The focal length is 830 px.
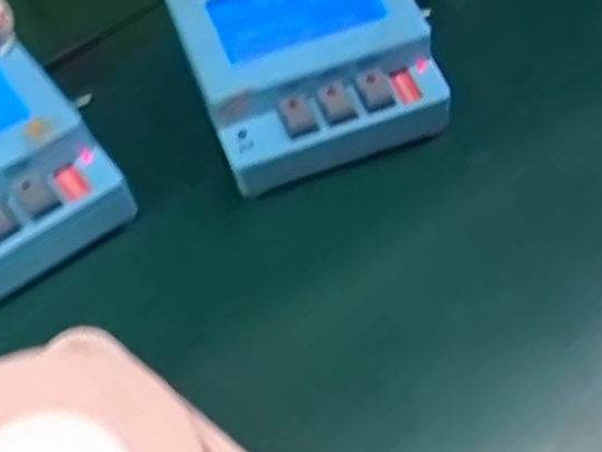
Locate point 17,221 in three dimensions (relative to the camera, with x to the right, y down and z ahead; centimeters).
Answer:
(-11.0, -0.1, 35.1)

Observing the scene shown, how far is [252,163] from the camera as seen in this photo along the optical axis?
0.36 m

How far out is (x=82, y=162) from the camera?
1.194 feet

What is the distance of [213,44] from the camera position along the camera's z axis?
37.1 centimetres

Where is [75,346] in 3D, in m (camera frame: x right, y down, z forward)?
(-0.076, 0.042, 0.302)

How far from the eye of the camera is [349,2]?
0.38 m

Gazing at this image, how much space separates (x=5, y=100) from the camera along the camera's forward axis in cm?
36.7

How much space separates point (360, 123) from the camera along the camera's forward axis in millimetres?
362

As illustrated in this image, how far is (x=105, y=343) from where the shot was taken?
0.30m

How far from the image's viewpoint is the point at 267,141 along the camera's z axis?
0.36 meters

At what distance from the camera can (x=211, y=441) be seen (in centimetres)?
28.0

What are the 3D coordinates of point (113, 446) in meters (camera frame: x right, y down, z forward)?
(-0.060, 0.073, 0.281)
